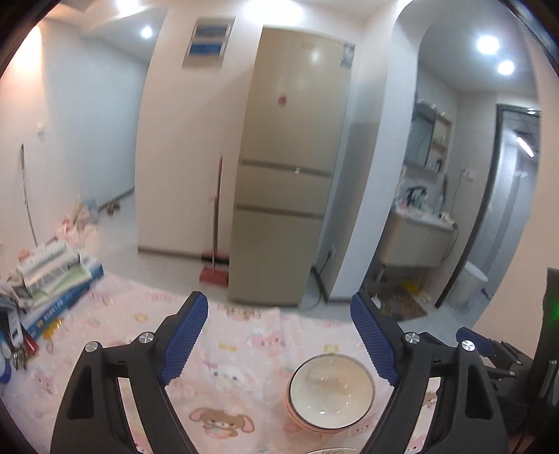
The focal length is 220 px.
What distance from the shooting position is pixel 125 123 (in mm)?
2300

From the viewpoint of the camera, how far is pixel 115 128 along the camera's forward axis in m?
2.13

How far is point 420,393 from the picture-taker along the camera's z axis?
0.05 meters

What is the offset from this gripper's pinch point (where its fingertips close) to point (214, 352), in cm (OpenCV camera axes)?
(-11.8, 17.6, 20.5)

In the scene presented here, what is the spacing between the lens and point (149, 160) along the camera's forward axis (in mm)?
1403

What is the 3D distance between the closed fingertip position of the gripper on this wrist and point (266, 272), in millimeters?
1225

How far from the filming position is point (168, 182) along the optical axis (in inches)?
58.83

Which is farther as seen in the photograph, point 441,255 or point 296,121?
point 441,255

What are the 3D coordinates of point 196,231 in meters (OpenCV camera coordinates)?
(-0.687, -0.038, 1.684)

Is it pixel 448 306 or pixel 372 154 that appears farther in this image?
pixel 448 306

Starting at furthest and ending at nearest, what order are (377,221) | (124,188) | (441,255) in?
(124,188), (441,255), (377,221)

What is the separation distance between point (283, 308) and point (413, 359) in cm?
150.1

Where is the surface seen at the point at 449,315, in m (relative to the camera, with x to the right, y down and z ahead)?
(1.741, 0.821, 1.568)

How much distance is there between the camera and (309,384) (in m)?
0.25

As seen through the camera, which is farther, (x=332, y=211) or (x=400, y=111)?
(x=332, y=211)

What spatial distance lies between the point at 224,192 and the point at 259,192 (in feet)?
1.19

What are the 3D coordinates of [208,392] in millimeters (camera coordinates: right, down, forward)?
(-111, 246, 256)

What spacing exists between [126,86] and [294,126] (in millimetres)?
3004

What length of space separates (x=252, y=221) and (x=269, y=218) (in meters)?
0.10

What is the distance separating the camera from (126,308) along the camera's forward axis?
1.180ft

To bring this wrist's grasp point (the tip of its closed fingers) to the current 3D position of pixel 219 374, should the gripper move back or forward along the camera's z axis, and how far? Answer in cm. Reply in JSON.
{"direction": "forward", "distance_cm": 16.4}

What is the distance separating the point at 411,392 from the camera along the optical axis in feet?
0.16

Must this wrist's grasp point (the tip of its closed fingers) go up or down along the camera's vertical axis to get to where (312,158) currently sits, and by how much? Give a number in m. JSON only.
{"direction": "up", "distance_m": 0.441}

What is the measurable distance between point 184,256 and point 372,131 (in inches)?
70.29

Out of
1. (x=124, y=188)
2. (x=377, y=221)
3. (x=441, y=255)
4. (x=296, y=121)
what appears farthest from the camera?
(x=124, y=188)

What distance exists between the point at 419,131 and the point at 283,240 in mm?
1570

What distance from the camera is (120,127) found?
2230 millimetres
